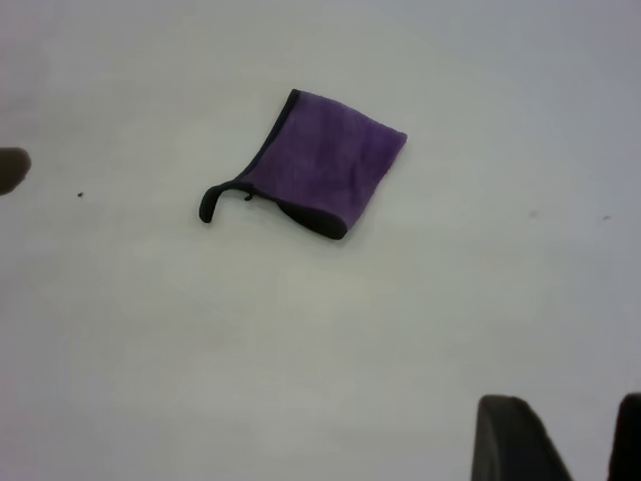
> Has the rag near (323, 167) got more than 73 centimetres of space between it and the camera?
No.
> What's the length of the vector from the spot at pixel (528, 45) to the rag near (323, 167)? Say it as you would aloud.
Twenty-five centimetres.
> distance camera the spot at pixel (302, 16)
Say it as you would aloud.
Sixty-seven centimetres.
